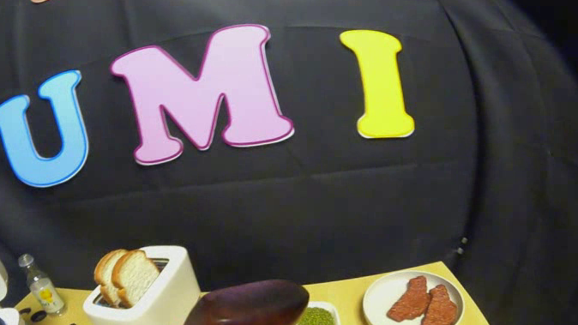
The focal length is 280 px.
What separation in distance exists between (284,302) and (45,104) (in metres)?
0.747

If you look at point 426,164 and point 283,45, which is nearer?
point 283,45

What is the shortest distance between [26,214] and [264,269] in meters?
0.700

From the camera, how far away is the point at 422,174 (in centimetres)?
68.8

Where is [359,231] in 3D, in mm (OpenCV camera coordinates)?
(190, 186, 678)

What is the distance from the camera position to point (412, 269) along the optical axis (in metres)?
0.544

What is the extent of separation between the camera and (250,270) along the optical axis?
643 mm

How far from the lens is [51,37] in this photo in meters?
0.448

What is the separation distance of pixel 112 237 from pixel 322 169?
55.3 cm

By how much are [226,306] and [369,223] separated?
0.674 metres

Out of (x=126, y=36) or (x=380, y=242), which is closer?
(x=126, y=36)

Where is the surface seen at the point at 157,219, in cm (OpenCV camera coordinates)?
(-30.7, 14.8, 58.1)

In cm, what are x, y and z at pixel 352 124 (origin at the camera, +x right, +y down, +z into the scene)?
(15.3, -10.2, 63.1)

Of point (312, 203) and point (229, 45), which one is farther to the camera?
point (312, 203)

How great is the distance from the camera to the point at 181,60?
1.768 ft

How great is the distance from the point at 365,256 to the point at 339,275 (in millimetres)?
93

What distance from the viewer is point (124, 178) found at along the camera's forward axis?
0.553 metres

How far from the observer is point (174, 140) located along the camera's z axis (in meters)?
0.564

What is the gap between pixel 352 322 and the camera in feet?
1.350

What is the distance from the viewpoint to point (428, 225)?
719mm

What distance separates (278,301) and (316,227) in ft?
2.010
